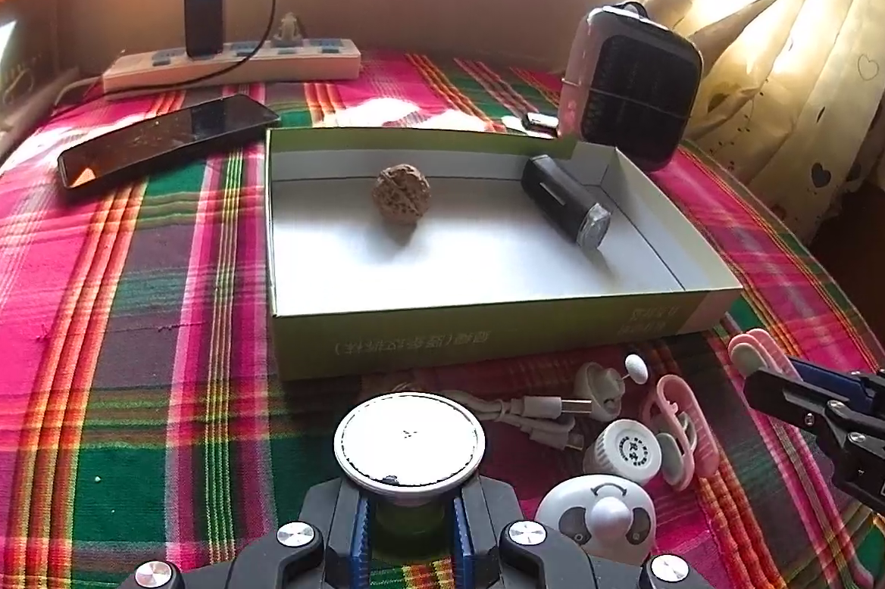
### Seen from the camera, does the power strip appear closer or farther than the box located at <484, 279>?
Farther.

### Which is it in the photo: is the dark phone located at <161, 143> to the left or to the right of the walnut?
Left.

### In the photo, is the box located at <484, 279> further right or further left than the dark phone?
Right.

### Across the image, toward the power strip, which way does the dark phone need to go? Left or right?
Right.

### The walnut won't move. To reach it, does the power strip go up or down in the image?
Down.

